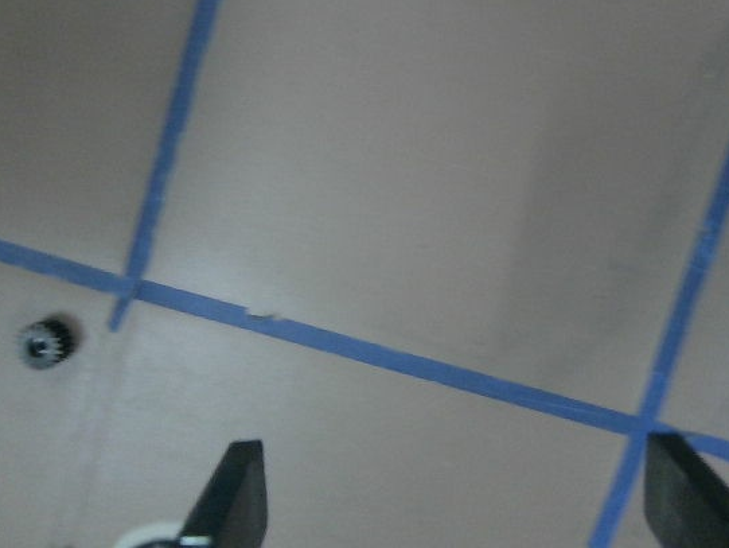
required jaw opening for the small black toothed gear seen at (47, 342)	28mm
lens-to-small black toothed gear seen at (47, 342) distance	306mm
